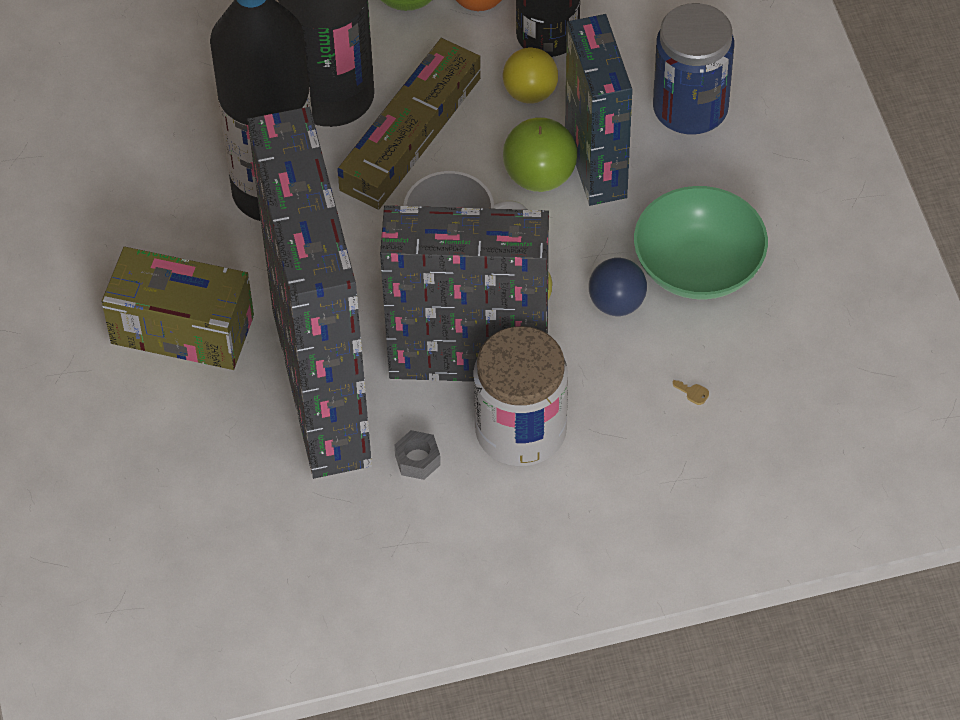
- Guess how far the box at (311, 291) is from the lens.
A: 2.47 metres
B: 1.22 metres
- A
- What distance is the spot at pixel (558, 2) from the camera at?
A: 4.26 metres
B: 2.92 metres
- B
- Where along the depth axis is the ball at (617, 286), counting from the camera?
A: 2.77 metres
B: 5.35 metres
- A
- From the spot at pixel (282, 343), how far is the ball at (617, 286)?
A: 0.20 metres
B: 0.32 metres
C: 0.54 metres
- B
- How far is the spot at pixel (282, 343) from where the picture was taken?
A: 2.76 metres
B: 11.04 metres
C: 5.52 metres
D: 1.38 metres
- A
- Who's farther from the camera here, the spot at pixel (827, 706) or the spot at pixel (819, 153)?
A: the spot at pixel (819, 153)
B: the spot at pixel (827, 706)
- B
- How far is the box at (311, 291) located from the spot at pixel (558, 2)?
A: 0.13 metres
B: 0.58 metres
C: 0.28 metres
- B
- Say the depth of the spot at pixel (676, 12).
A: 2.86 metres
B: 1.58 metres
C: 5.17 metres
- A
